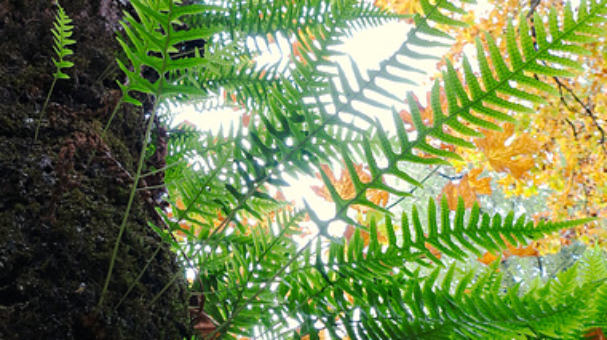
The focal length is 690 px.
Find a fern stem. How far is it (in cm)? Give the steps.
Location: (130, 201)
Edges: (98, 308), (157, 98)
Span in pixels = sqrt((157 - 98)^2 + (308 - 98)^2) = 218 px
Real span ≈ 11.8 cm
Distance = focal length * real span / span in pixels = 690 * 11.8 / 218 = 37.3 cm
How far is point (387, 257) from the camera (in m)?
0.381
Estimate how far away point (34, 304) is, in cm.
36.1
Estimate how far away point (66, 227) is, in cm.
41.0
